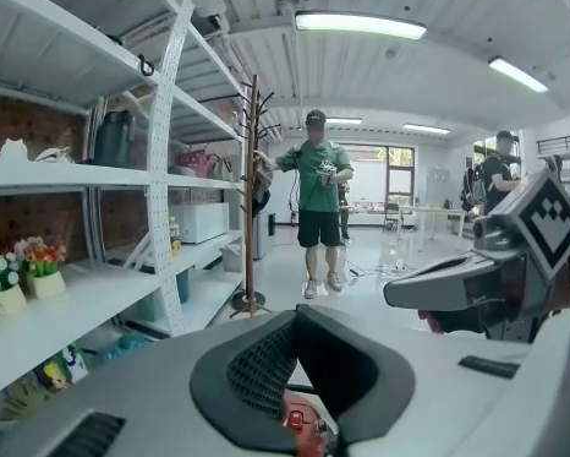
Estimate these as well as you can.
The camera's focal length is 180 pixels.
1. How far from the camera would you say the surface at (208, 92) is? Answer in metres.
About 1.332 m.
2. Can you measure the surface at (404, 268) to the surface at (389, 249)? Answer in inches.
About 39.2 in.
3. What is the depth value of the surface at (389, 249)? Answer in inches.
About 121.6 in.
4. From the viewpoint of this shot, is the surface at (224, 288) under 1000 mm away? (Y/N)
N.
